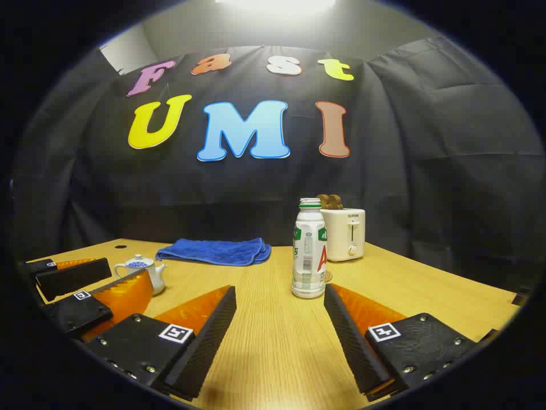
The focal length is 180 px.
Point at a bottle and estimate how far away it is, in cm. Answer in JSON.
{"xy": [309, 248], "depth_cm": 29.8}
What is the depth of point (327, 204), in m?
0.544
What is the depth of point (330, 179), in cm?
69.4
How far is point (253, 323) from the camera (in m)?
0.223
